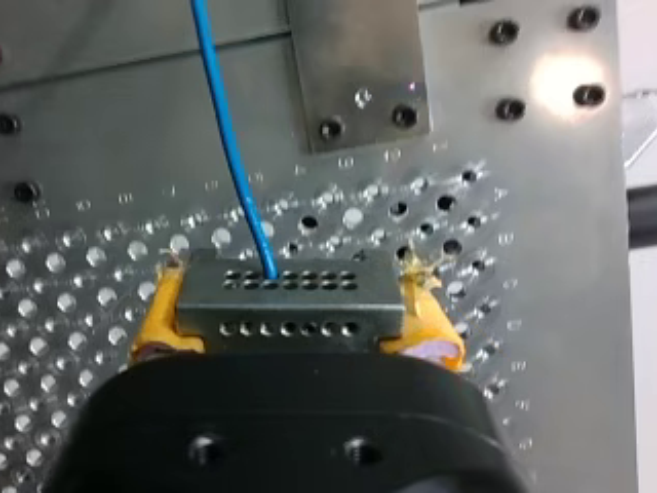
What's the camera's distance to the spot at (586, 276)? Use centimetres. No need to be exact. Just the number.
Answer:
30
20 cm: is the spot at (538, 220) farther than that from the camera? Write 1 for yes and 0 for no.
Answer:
1
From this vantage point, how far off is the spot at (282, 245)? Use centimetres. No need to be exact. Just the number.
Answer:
29
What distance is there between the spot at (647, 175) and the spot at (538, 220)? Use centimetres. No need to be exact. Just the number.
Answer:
7
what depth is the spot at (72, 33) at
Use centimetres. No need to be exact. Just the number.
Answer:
27
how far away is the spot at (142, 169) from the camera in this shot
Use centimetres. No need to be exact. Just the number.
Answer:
28
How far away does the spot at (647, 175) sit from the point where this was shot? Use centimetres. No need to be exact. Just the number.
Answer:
31
